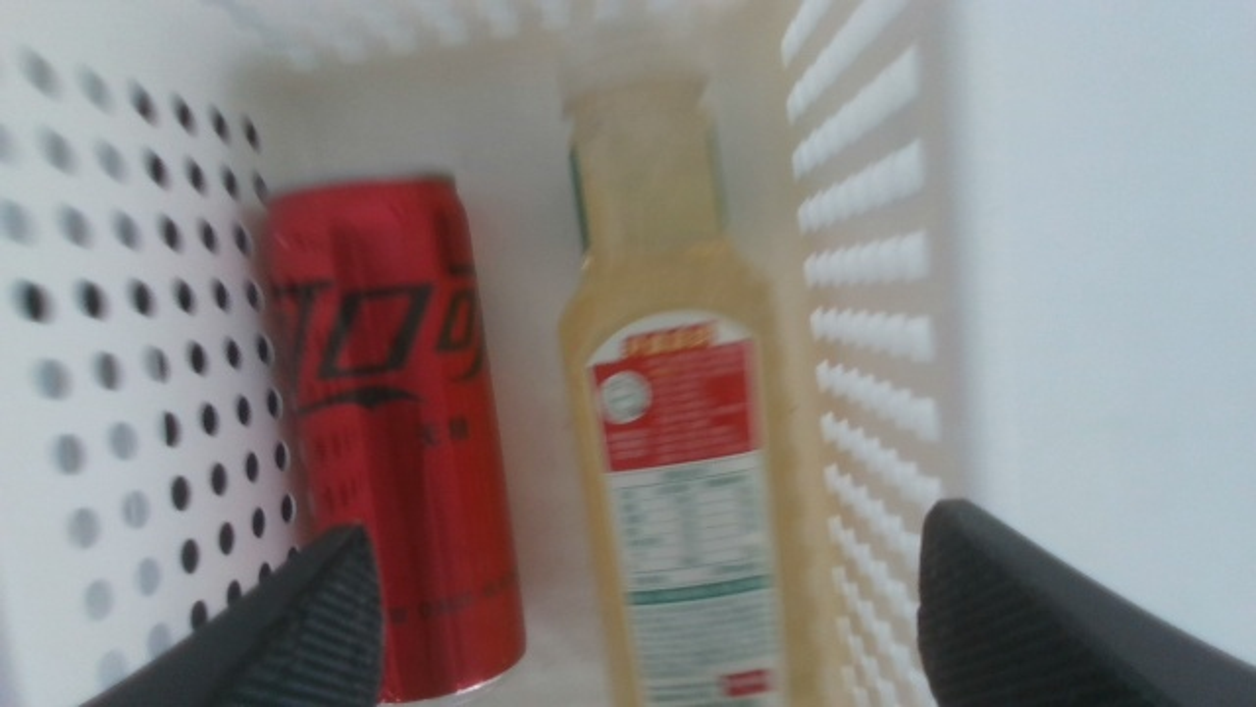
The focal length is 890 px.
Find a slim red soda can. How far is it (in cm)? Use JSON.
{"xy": [403, 421], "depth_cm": 22.4}
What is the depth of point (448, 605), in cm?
22.6
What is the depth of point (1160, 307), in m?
0.28
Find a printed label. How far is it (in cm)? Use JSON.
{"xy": [687, 433], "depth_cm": 20.9}
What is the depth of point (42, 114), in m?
0.18
